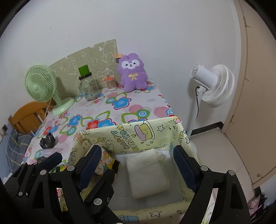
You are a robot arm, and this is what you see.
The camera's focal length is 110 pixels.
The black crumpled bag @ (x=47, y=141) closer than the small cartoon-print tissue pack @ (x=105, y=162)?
no

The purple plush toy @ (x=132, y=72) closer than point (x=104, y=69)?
yes

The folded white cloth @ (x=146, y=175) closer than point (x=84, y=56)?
yes

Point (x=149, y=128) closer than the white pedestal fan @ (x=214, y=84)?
yes

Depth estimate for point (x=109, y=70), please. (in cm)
57.7 cm

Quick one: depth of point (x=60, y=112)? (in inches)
19.4 in

